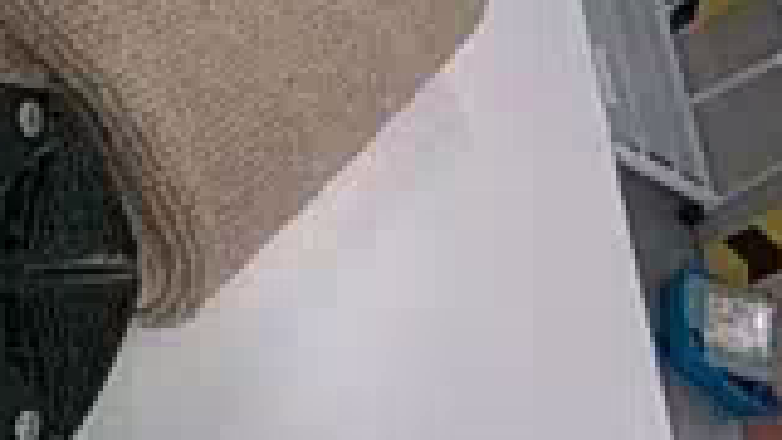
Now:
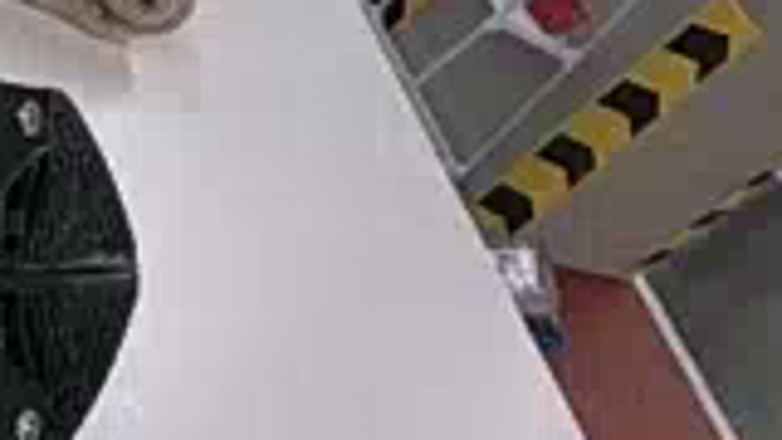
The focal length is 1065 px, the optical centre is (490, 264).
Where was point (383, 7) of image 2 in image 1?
[673, 7]
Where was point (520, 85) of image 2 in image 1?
out of view
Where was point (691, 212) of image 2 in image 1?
out of view
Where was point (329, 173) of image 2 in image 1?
out of view
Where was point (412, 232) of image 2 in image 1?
out of view
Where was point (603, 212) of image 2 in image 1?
out of view
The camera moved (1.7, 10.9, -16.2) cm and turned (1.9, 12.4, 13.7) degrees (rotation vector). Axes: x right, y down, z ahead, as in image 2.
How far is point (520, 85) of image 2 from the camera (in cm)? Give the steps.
Same point in image 1: out of view, so can't triangulate
Depth by eye ≈ 244.6 cm
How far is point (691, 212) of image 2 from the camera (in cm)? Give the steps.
Same point in image 1: out of view, so can't triangulate
Depth by eye ≈ 290.4 cm
